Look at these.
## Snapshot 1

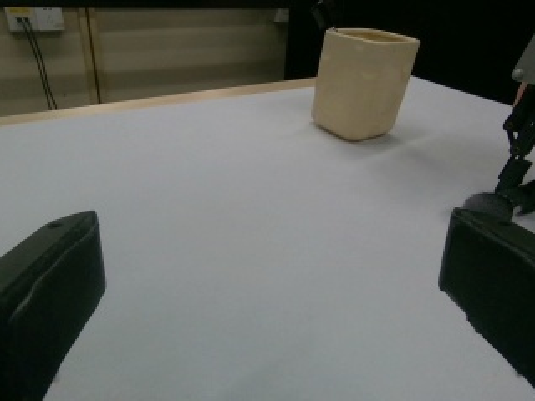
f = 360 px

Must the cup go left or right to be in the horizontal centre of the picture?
Left.

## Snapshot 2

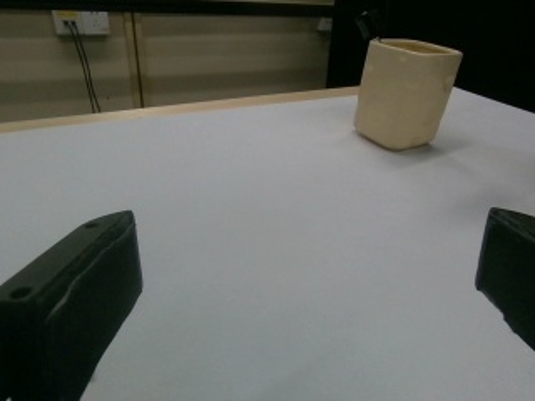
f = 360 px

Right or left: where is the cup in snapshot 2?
Right.

